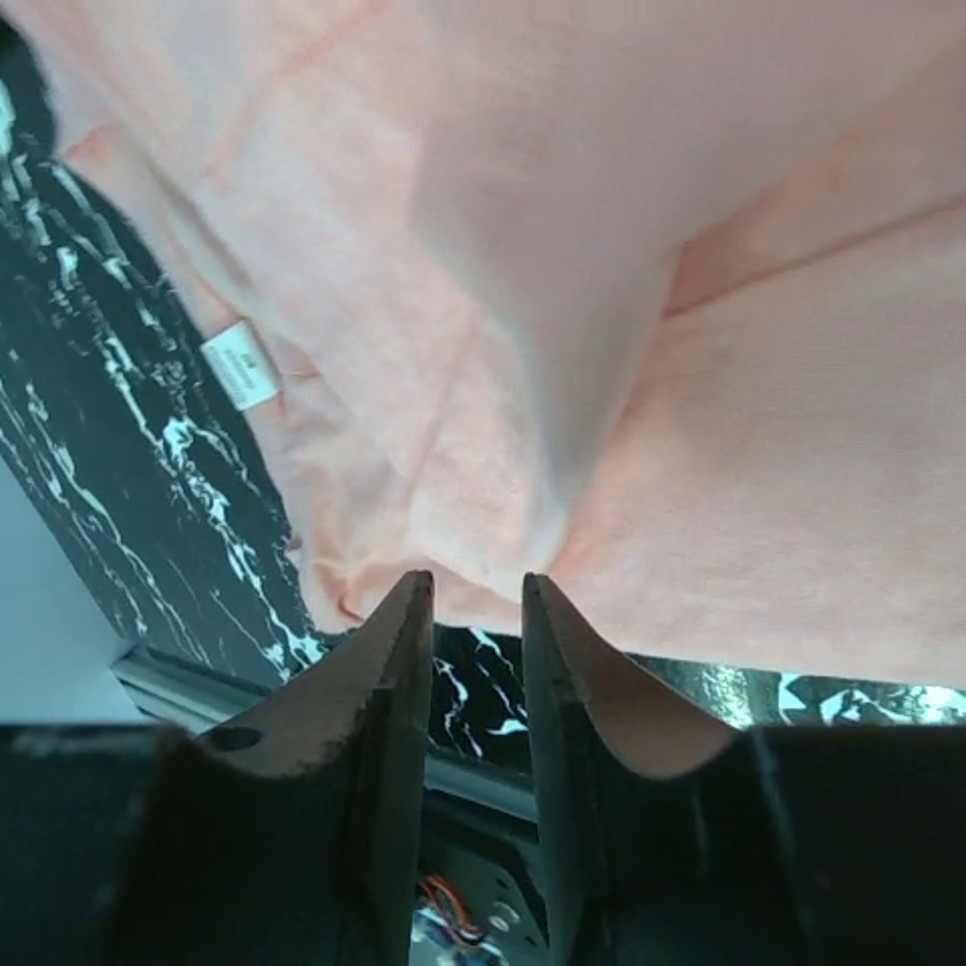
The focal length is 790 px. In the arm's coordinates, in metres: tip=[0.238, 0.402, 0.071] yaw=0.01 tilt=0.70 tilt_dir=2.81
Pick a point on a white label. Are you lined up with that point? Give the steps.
White label: pixel (240, 363)
Going straight down, the gripper lands at: (629, 458)
Offset right in the image ~ -0.139 m
Offset up in the image ~ -0.017 m (as if seen from straight overhead; perspective puts the point's pixel above the landing spot)
Image right, in the arm's axes = (cos(yaw), sin(yaw)) = (cos(0.01), sin(0.01)) = (1.000, 0.010)
Image up, in the arm's axes = (-sin(yaw), cos(yaw)) = (-0.010, 1.000)
Move = offset right * image right + offset up * image up = -0.139 * (1.000, 0.010) + (-0.017) * (-0.010, 1.000) = (-0.139, -0.018) m
Target = tip + move = (0.238, 0.402) + (-0.139, -0.018) = (0.099, 0.384) m
Distance to move = sqrt((-0.139)**2 + (-0.018)**2) = 0.140 m
Lined up (within 0.02 m)? 0.140 >= 0.02, so no
